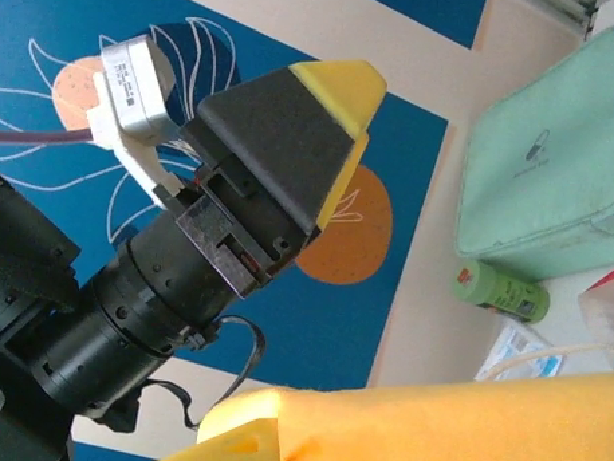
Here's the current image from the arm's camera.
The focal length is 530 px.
the spot at column 469, row 377 camera range: 74.8 cm
depth to the spot at column 150, row 103: 23.4 cm
the spot at column 32, row 74 camera depth: 57.3 cm
straight-line distance the spot at column 469, row 377 to the spot at column 283, row 453: 73.4 cm
